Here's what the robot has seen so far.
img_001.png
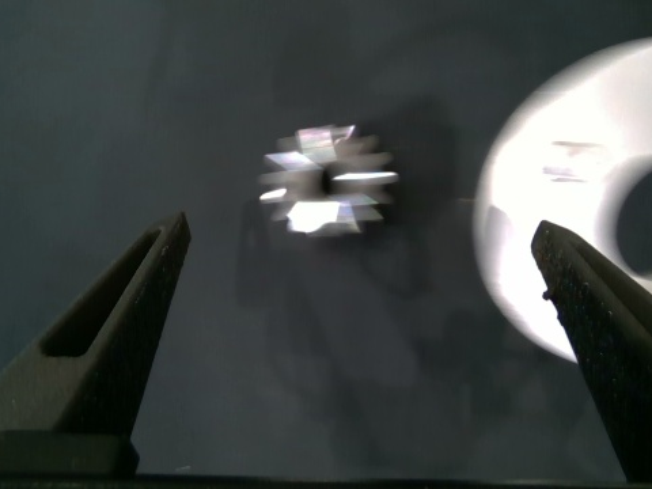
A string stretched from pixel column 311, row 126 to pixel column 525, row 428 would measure 174 mm.
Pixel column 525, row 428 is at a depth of 211 mm.
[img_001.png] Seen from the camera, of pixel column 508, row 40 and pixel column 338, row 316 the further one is pixel column 338, row 316.
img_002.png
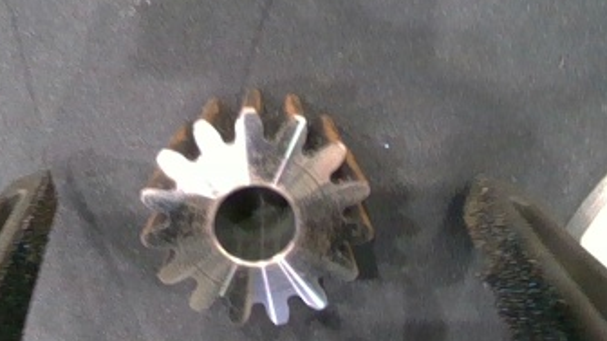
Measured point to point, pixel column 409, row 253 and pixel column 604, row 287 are 46 mm apart.
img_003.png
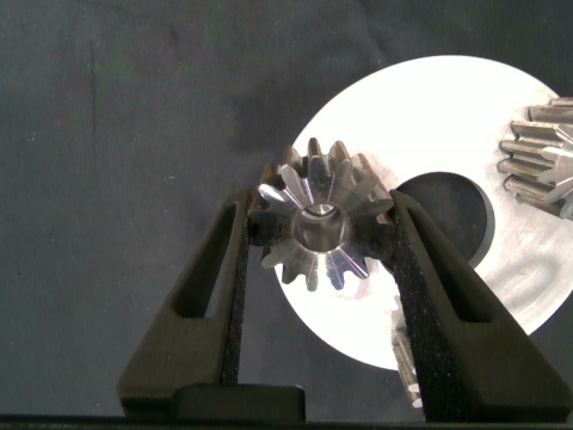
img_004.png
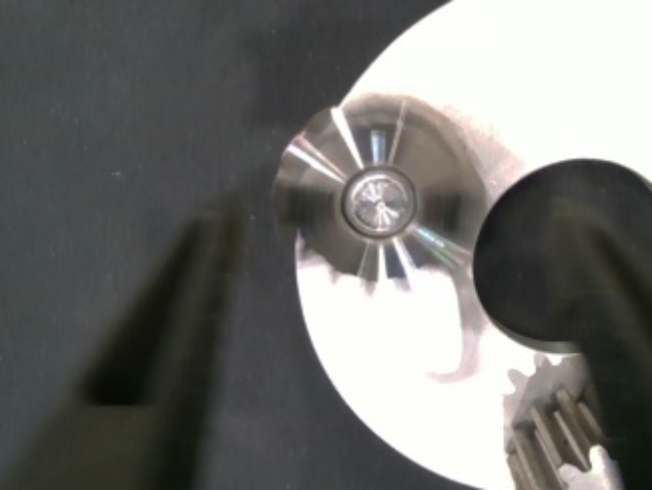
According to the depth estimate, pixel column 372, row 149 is 146 mm from the camera.
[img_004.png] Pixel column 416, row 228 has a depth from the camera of 151 mm.
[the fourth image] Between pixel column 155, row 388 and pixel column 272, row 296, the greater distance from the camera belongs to pixel column 272, row 296.
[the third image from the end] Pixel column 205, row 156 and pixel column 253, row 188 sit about 11 mm from each other.
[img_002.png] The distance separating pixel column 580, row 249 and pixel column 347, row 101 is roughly 51 mm.
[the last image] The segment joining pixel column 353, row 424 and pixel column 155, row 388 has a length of 111 mm.
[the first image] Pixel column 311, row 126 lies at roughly 187 mm from the camera.
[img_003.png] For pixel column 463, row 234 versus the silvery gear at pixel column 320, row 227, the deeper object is pixel column 463, row 234.
